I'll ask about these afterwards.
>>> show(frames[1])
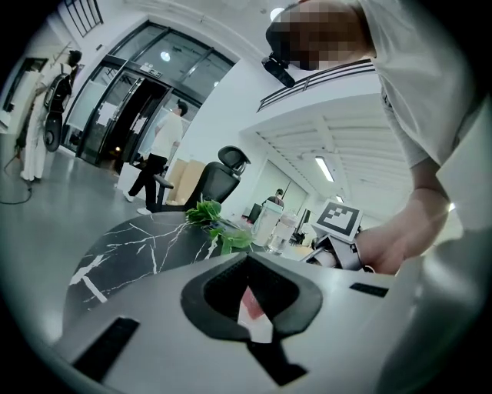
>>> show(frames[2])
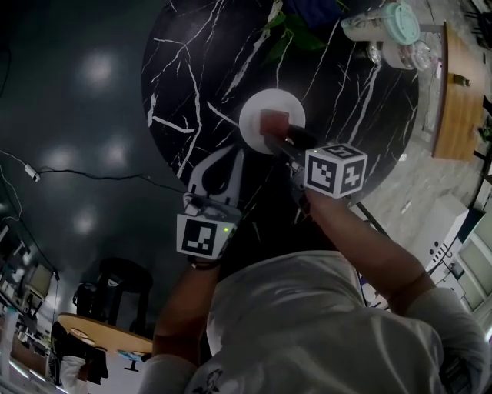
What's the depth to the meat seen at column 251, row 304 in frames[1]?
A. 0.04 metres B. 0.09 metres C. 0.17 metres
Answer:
C.
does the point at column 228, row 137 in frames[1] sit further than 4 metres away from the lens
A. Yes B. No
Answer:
B.
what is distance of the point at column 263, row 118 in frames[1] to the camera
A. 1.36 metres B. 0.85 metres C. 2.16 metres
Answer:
C.
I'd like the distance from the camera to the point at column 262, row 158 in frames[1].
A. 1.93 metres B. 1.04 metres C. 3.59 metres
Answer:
C.
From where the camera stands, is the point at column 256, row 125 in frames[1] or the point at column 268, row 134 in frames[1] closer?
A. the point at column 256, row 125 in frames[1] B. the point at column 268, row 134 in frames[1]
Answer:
A.
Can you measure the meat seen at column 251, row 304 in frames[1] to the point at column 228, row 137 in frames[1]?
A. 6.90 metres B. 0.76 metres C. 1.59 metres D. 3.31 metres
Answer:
D.
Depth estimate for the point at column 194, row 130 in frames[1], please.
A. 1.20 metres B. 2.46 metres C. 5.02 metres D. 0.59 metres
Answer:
B.
